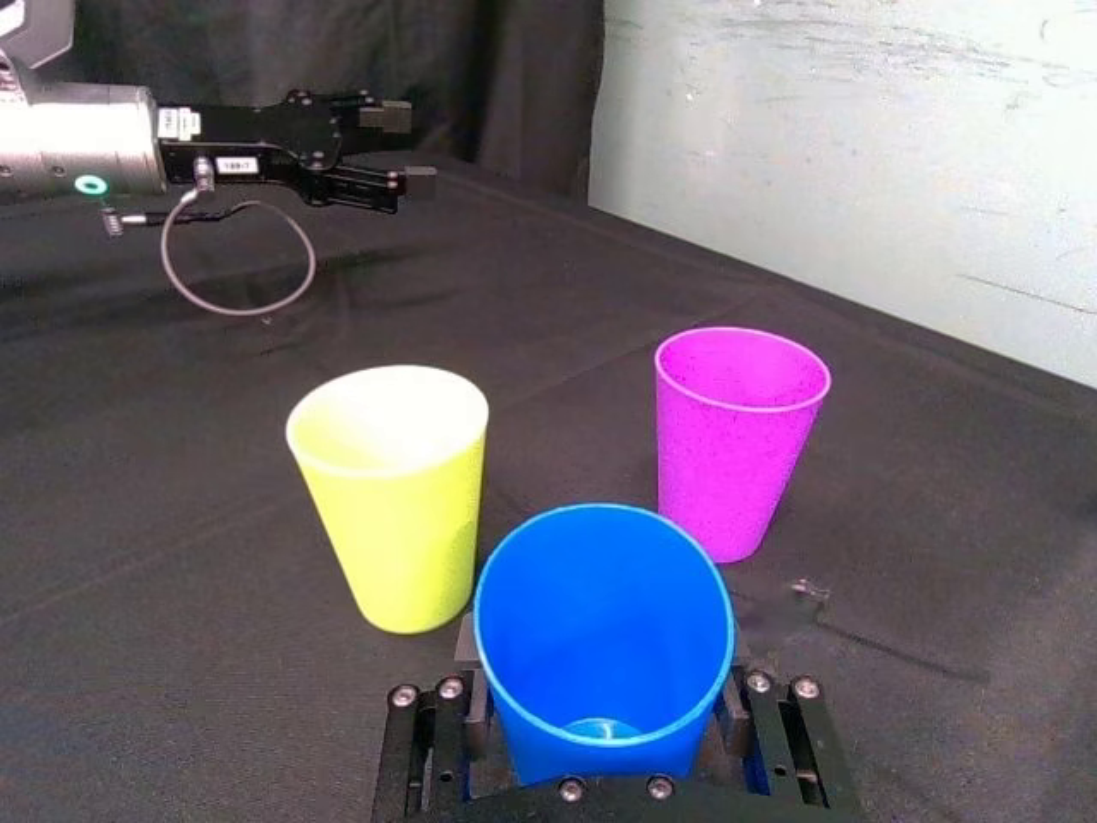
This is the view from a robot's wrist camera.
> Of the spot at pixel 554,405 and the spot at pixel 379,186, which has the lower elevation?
the spot at pixel 554,405
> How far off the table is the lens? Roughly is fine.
20 cm
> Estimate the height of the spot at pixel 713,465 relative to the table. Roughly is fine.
6 cm
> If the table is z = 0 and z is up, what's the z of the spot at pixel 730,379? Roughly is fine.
6 cm
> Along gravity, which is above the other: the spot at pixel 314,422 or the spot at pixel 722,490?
the spot at pixel 314,422
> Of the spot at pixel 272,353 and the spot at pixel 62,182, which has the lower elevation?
the spot at pixel 272,353
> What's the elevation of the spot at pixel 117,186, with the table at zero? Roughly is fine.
10 cm
